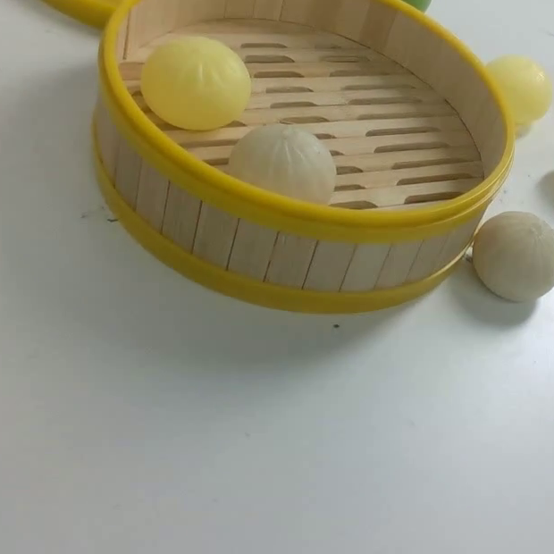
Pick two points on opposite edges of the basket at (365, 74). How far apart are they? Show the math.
Actual span: about 19.4 cm
Edges: (101, 83), (493, 195)
Span in the image = sqrt((493 - 101)^2 + (195 - 83)^2) = 408 px
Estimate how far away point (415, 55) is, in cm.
51.5
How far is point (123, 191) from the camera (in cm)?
39.0
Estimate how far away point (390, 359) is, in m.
0.392
